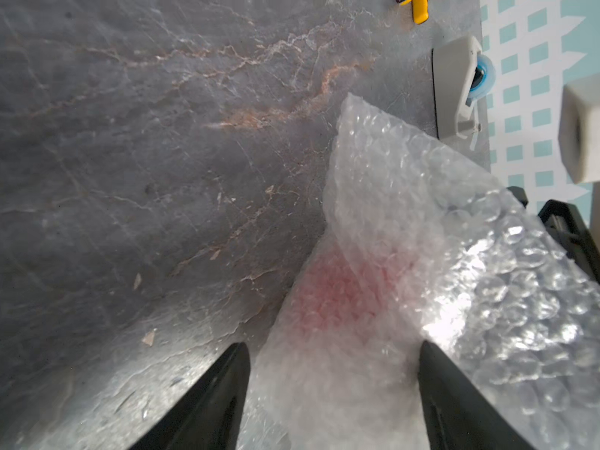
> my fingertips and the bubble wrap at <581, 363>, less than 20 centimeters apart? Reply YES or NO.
YES
